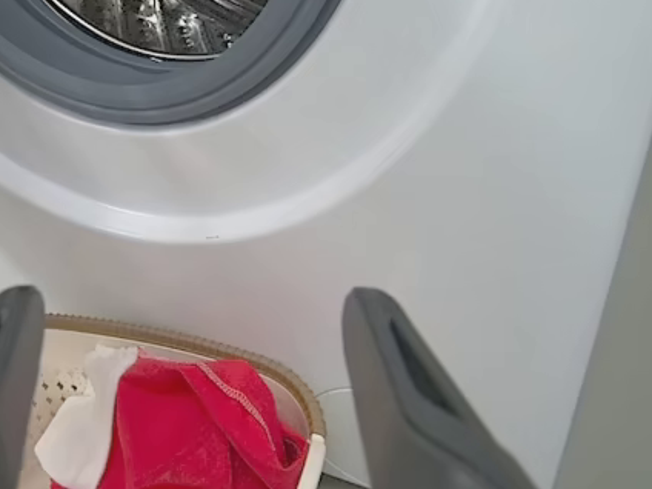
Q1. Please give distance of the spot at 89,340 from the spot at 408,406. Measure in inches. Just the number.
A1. 20.5

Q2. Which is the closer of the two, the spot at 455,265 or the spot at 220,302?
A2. spot at 455,265

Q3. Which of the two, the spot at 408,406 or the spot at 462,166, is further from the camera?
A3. spot at 462,166

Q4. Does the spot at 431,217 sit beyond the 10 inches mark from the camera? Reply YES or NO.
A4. YES.

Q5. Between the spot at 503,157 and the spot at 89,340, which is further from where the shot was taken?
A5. spot at 89,340

